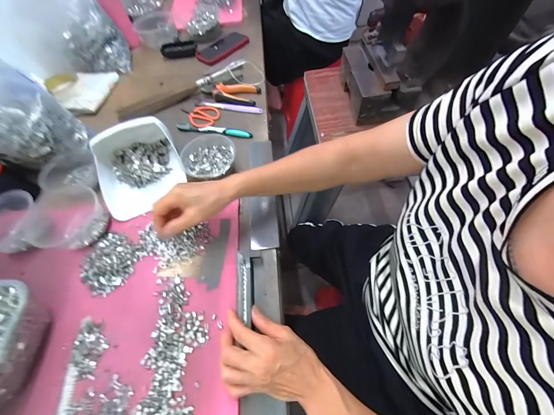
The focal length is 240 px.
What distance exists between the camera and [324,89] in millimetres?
662

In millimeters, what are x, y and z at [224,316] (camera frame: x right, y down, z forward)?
(-77, 160, 353)

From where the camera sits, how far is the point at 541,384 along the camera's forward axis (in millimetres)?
162

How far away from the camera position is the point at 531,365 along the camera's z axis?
0.167 m

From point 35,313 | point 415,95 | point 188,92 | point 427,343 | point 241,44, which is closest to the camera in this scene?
point 427,343

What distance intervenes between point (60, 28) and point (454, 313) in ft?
3.493

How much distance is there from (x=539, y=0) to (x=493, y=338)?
0.646m

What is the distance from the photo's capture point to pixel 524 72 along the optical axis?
0.623ft

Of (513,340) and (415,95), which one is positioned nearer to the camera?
(513,340)

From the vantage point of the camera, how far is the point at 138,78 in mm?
710

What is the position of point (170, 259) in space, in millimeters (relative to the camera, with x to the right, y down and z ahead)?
(-179, 87, 402)

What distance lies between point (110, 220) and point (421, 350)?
1.670 feet

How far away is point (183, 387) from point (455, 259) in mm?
359

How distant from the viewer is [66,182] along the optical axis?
489 mm

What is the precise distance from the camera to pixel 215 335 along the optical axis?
340mm

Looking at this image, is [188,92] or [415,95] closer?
[415,95]

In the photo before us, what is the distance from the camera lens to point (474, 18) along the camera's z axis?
0.435 m

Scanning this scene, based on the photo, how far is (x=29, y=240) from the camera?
38.3 cm

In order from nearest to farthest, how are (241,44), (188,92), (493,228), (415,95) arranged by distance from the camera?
(493,228) < (415,95) < (188,92) < (241,44)

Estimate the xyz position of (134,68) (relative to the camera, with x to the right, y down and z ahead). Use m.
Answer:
(-0.434, -0.422, 0.730)

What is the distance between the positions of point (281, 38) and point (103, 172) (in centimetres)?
92.4

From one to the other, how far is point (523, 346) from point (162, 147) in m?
0.596
